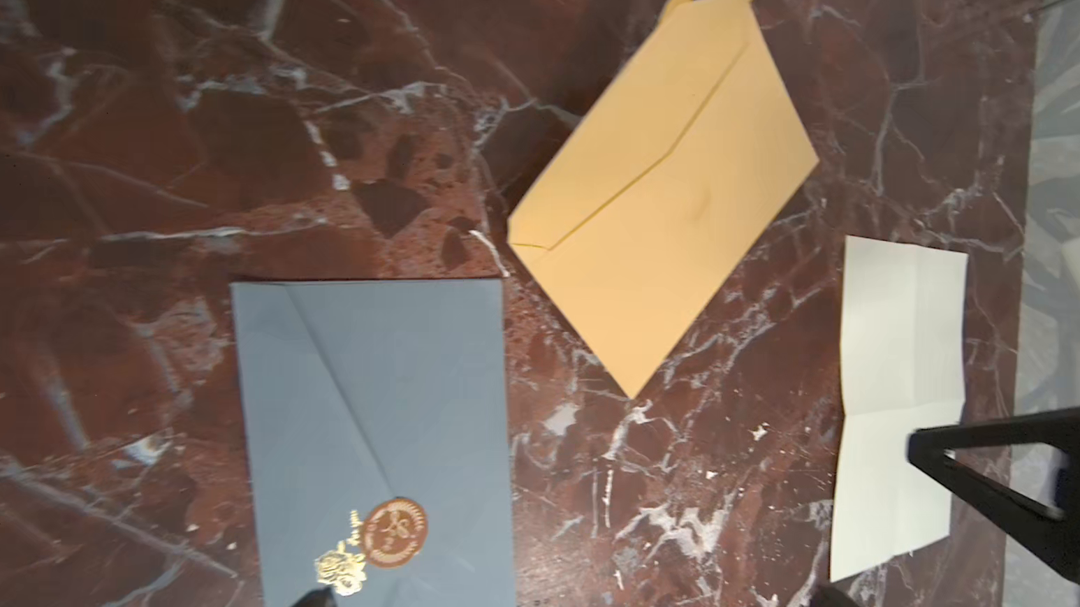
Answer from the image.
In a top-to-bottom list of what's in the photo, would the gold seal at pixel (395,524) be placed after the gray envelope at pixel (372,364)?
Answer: yes
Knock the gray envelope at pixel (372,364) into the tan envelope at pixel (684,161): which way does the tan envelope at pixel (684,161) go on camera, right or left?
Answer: right
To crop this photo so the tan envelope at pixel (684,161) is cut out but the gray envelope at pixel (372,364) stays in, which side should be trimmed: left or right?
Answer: right
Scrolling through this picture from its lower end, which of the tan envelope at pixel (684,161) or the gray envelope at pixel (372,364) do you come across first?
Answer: the gray envelope
